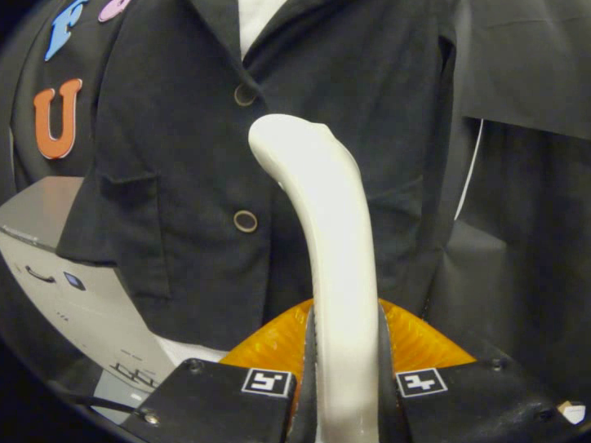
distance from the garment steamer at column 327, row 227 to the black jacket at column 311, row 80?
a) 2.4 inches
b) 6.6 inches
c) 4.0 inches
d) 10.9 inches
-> b)
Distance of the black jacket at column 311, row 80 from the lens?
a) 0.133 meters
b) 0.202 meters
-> b)
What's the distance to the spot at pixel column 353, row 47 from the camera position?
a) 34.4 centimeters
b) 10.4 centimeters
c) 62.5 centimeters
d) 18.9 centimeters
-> d)
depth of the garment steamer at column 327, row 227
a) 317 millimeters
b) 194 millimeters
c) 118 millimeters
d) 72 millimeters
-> c)
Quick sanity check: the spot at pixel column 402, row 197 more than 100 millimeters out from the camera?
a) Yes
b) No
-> a)
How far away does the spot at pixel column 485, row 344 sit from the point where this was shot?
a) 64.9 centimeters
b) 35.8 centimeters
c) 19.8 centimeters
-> a)
